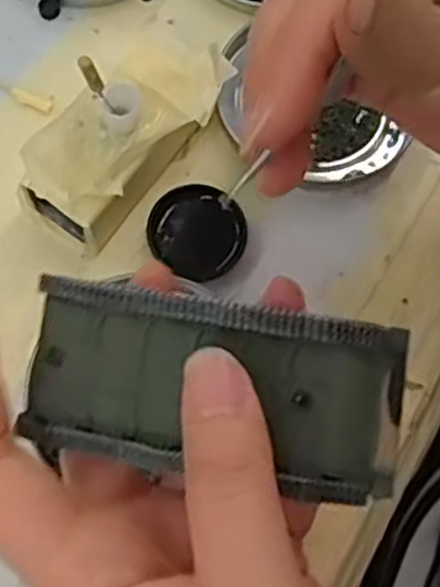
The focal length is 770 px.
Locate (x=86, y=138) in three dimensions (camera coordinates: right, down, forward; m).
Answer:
(-0.046, -0.054, 0.258)

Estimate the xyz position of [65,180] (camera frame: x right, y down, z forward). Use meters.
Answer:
(-0.051, -0.038, 0.249)

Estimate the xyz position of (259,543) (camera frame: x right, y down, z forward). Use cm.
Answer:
(0.7, 5.0, 16.8)

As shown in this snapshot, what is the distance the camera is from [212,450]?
0.580ft

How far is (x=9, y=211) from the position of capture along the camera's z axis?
28.6 centimetres

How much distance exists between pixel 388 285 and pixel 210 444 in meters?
0.133

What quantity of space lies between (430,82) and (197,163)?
0.131m

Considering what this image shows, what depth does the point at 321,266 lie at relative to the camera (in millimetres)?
289

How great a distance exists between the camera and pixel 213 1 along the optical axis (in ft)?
1.032

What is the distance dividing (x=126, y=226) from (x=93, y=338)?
0.281ft

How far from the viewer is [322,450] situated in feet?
0.659

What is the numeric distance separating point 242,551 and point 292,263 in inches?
5.48

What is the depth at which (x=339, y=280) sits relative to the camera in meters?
0.288

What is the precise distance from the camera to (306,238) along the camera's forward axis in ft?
0.955

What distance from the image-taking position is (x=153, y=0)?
31.3 centimetres

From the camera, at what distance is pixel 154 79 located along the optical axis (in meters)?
0.267
